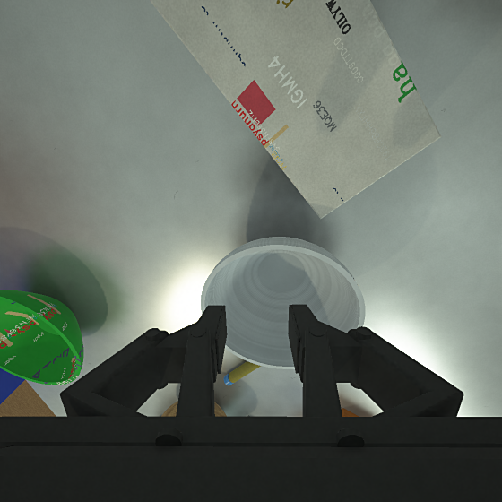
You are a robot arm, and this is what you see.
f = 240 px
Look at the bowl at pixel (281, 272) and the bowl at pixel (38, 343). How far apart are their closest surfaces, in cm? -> 14
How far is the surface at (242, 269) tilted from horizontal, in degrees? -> 47
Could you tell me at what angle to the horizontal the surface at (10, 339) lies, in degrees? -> 48
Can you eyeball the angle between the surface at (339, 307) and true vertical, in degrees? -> 27
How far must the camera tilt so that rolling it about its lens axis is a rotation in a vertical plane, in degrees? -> 60
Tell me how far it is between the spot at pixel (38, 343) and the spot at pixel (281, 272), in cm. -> 28
